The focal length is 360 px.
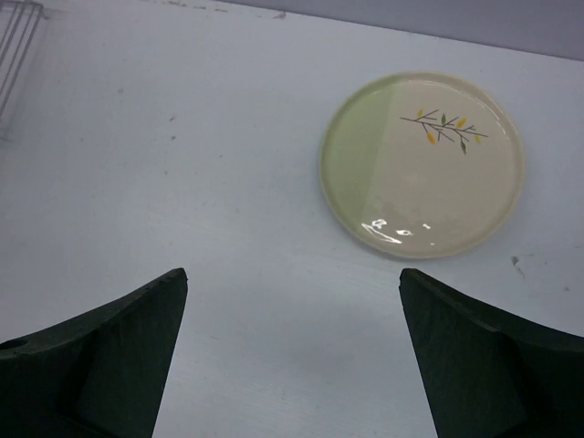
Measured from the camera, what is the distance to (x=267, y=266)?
0.409 meters

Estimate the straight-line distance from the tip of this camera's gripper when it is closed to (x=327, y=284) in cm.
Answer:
25.7

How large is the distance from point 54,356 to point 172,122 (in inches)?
17.19

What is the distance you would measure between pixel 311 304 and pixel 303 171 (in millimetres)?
156

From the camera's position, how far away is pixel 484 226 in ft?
1.281

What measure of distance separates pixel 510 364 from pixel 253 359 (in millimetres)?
350

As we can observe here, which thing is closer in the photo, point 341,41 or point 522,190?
point 522,190

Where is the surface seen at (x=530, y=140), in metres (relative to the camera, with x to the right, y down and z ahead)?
(0.273, -0.094, 0.413)

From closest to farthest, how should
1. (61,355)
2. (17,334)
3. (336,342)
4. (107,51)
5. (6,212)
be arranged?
(61,355) < (336,342) < (17,334) < (6,212) < (107,51)

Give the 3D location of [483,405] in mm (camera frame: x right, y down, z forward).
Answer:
(44, 44, 84)

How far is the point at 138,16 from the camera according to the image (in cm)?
50.2

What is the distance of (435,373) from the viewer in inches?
4.41

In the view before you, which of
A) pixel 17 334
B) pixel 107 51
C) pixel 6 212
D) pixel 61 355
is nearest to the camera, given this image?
pixel 61 355

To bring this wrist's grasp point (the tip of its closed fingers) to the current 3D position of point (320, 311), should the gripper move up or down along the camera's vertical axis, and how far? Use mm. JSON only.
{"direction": "down", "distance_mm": 75}

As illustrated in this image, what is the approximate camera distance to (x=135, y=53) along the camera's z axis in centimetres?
48.9

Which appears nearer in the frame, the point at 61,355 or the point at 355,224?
the point at 61,355

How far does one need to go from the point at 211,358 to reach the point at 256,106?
0.306 m

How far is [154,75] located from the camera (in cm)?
47.9

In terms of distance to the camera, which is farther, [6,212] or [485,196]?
[6,212]

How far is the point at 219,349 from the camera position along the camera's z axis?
0.394 metres

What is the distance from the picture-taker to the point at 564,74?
42.7 centimetres

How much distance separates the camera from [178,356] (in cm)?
39.6

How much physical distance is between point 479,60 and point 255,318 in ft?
1.354

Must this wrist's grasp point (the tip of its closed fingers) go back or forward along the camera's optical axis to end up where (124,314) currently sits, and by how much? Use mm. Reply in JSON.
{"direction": "back", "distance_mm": 53}

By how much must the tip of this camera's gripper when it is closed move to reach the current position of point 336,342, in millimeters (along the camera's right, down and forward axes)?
(45, 107, 236)

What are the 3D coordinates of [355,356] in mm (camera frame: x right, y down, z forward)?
(63, 143, 380)

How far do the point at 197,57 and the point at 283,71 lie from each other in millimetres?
120
